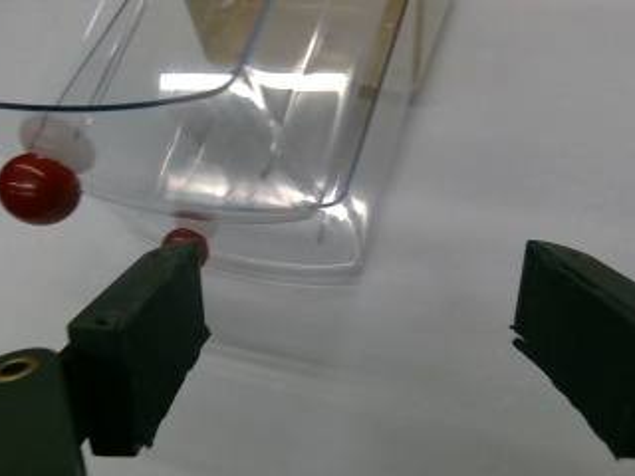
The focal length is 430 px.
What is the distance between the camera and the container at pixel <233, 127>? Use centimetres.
24.8 centimetres.
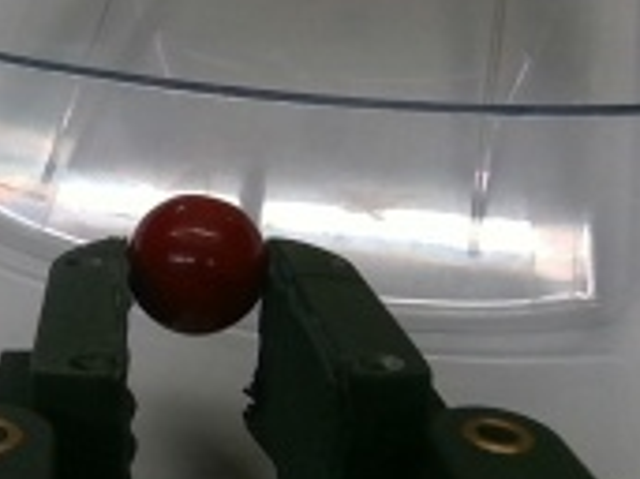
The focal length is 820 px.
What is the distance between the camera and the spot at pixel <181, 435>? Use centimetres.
12.1 centimetres.
